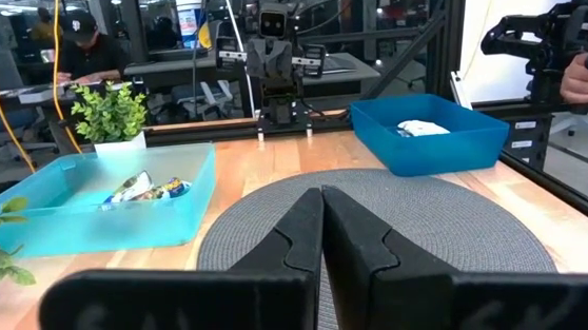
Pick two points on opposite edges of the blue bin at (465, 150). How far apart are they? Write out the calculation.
Physical size ≈ 23.9 cm
Edges: (362, 140), (508, 126)
Size in the image = √((508 - 362)² + (140 - 126)²) = 147 px
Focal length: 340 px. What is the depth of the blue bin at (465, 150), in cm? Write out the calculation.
Distance from the camera = focal length × physical size / size in the image = 340 × 23.9 / 147 = 55.3 cm
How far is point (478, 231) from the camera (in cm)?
38.9
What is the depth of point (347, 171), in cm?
56.9
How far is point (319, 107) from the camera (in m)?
1.01
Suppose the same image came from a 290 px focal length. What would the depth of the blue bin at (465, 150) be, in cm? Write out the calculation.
Distance from the camera = focal length × physical size / size in the image = 290 × 23.9 / 147 = 47.1 cm
